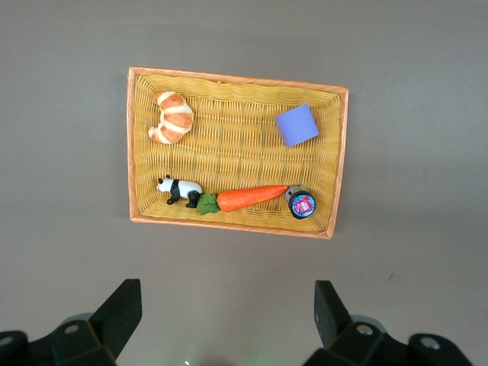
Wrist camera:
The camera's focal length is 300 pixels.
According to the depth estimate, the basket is 60.4 centimeters from the camera.
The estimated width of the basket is 28.1 centimeters.
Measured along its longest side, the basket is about 39.8 centimeters.
